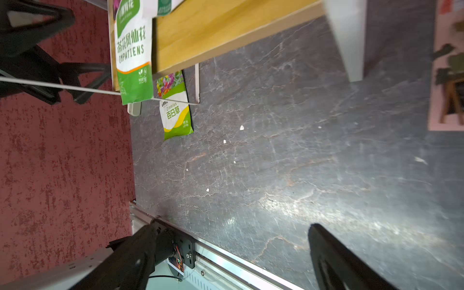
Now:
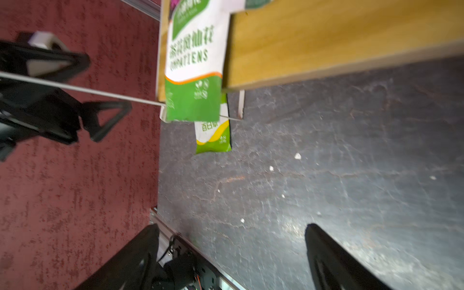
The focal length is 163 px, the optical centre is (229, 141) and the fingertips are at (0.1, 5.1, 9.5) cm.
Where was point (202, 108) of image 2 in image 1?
[144, 91]
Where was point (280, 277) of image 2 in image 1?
[238, 227]
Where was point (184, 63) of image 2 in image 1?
[128, 56]
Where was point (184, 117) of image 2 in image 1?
[134, 99]
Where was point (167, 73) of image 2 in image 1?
[117, 66]
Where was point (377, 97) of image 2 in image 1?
[287, 73]
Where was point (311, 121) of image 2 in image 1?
[248, 98]
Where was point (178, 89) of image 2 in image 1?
[127, 78]
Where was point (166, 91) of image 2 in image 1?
[119, 81]
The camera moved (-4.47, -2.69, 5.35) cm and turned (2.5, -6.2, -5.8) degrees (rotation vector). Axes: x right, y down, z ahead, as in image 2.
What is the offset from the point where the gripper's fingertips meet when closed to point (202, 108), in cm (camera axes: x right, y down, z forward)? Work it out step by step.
Match in image 1: (144, 91)
Lens distortion: small
With the camera's turn undone = (144, 91) rotated by (-2.5, 6.2, 5.8) degrees = (171, 94)
Disparity in x = 171 - 202 = -31 px
Pixels from centre = 171 - 229 = -58 px
Depth = (focal length · move right - pixels from centre · move ahead) / disparity = (163 · (-4.47) - (-58) · 5.35) / (-31) = (-728.61 - (-310.3)) / (-31) = -418.31 / (-31) = 13.5 cm
Right of the camera ≈ -2.2 cm
Down from the camera ≈ -2.5 cm
Offset = (right, down, depth) - fingertips = (-2.2, -2.5, 13.5) - (0.1, 5.1, 9.5) = (-2.3, -7.6, 4.0) cm
If I closed now, would that point be between the fingertips? no
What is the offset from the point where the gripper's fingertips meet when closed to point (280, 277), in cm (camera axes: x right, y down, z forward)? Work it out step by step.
Match in image 1: (238, 227)
Lens distortion: small
With the camera's turn undone = (238, 227) rotated by (-2.5, 6.2, 5.8) degrees = (247, 239)
Disparity in y = 239 - 277 = -38 px
Pixels from centre = 239 - 141 = 98 px
Depth = (focal length · move down - pixels from centre · move ahead) / disparity = (163 · (-2.69) - 98 · 5.35) / (-38) = (-438.47 - 524.3) / (-38) = -962.77 / (-38) = 25.3 cm
Right of the camera ≈ 8.0 cm
Down from the camera ≈ 19.7 cm
Offset = (right, down, depth) - fingertips = (8.0, 19.7, 25.3) - (0.1, 5.1, 9.5) = (7.9, 14.6, 15.8) cm
If I closed now, would that point be between the fingertips? no
